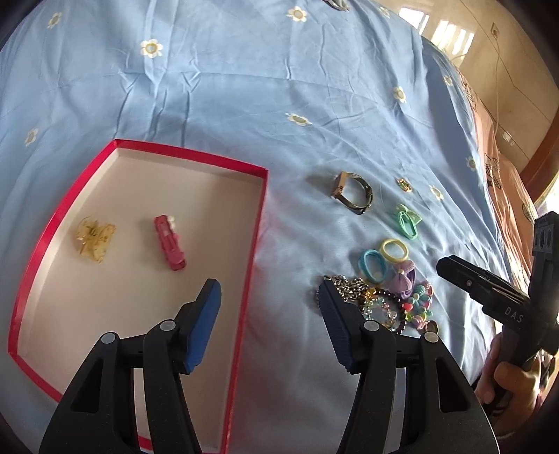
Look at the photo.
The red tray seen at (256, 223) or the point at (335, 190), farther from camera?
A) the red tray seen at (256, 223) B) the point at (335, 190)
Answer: B)
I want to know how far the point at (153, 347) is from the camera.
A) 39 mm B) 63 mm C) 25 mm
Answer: B)
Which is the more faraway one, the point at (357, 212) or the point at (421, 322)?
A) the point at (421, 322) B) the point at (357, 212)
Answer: B)
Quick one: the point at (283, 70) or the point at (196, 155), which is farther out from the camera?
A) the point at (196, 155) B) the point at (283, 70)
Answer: B)
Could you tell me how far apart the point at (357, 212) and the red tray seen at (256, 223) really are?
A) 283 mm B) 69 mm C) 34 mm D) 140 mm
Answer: D)
